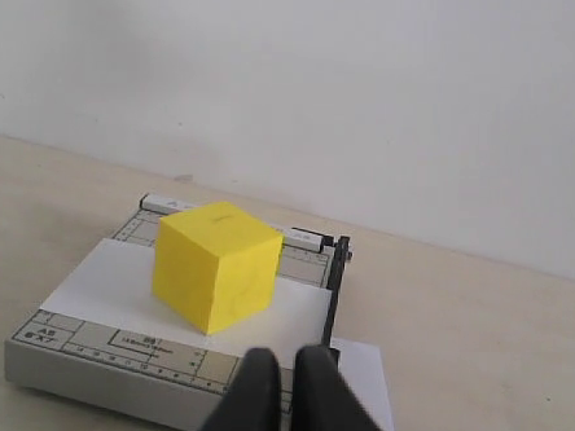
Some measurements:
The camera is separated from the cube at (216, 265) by 0.396 m.
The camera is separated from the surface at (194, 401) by 0.374 m.
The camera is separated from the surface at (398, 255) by 0.645 m.
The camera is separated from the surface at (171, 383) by 0.374 m.
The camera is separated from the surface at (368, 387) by 0.456 m.
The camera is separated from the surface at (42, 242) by 0.559 m.
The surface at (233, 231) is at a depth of 0.425 m.
